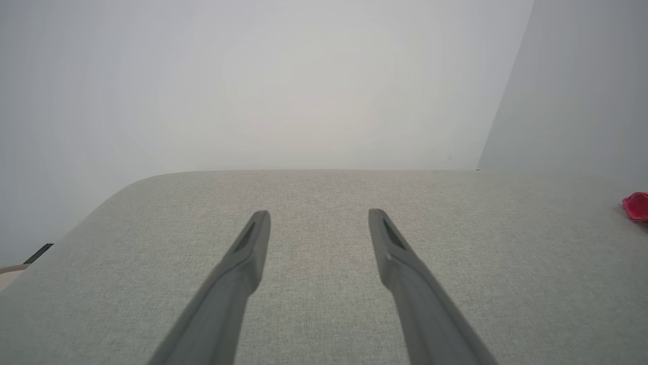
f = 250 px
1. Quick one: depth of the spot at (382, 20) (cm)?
57.2 cm
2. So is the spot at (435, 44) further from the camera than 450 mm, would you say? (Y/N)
Y
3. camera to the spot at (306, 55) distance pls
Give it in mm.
596 mm
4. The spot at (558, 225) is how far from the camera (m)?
0.346 m
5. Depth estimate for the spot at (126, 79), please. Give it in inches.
23.0 in
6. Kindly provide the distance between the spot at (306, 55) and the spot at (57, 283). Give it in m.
0.588 m
